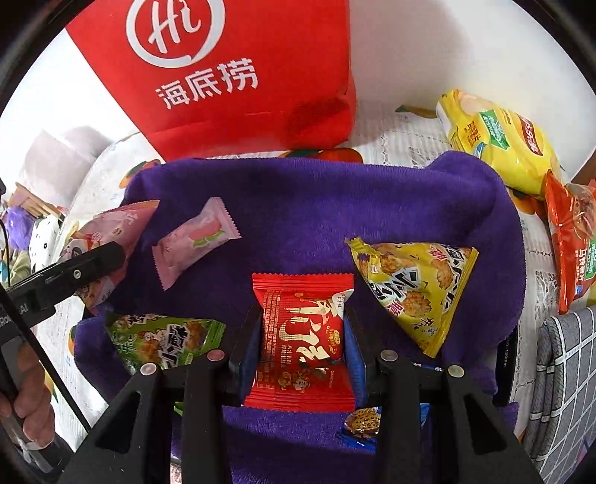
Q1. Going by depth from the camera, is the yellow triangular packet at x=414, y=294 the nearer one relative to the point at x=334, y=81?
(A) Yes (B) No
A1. A

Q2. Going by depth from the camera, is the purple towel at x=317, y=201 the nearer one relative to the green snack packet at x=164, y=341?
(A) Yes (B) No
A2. B

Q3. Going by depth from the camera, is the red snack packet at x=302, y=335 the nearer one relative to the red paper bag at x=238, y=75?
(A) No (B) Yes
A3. B

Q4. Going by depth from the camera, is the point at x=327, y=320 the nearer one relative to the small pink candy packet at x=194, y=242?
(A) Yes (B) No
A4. A

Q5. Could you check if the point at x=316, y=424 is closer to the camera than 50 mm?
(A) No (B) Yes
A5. A

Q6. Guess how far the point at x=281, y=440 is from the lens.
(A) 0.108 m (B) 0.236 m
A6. A

